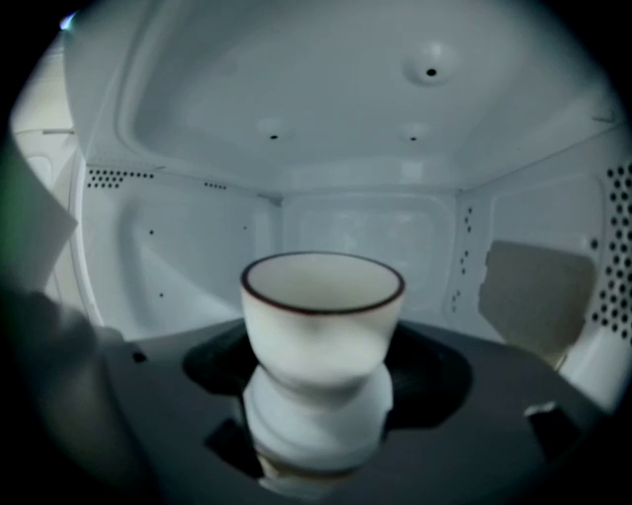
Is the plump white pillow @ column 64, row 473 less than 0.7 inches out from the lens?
This image doesn't seem to have a plump white pillow in it.
